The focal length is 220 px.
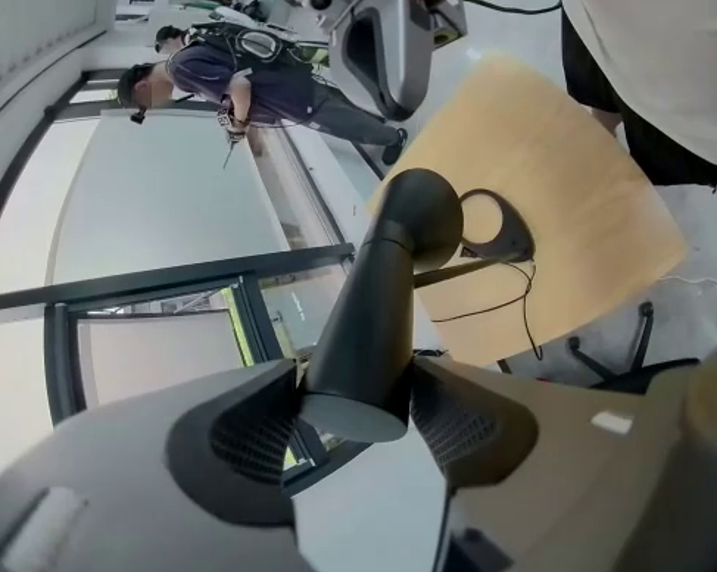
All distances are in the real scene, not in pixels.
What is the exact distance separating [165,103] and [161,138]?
1.555 ft

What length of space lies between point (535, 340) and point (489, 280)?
0.585ft

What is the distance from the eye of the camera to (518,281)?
44.2cm

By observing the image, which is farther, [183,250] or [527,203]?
[183,250]

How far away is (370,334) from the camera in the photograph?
10.9cm

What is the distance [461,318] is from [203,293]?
3.287 ft

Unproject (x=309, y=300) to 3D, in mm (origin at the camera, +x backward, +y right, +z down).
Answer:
(-1243, -274, 87)

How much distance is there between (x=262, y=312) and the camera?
0.940m

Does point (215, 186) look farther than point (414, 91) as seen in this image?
Yes

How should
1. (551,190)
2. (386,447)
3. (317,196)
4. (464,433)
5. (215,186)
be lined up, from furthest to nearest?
(317,196), (215,186), (386,447), (551,190), (464,433)

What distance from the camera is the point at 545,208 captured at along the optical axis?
362mm

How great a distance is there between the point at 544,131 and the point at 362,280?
20.59 inches

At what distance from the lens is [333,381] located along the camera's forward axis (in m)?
0.093

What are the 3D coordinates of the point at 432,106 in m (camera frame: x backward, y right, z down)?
(-1.131, 0.505, -1.167)

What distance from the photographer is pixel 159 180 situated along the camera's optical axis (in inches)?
37.36

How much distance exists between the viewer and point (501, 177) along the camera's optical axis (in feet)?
1.345

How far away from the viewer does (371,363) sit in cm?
10.0

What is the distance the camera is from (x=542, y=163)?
1.106 ft

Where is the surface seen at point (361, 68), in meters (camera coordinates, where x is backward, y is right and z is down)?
(-0.110, 0.003, -0.151)

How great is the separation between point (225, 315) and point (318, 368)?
1219 millimetres

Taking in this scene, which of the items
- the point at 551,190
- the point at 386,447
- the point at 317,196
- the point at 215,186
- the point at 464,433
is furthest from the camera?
the point at 317,196

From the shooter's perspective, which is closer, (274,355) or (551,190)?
(551,190)

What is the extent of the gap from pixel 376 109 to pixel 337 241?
130.9 centimetres
